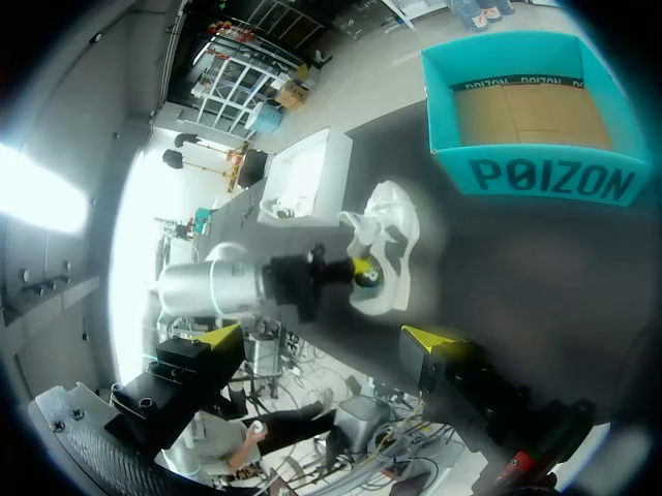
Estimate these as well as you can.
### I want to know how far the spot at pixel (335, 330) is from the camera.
About 564 millimeters

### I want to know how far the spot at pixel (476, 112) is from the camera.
About 318 millimeters

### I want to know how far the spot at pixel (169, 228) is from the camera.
About 1423 millimeters

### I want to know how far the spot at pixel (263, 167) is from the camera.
About 1552 millimeters

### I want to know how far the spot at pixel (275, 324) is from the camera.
About 2061 millimeters

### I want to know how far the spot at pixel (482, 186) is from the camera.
About 295 millimeters

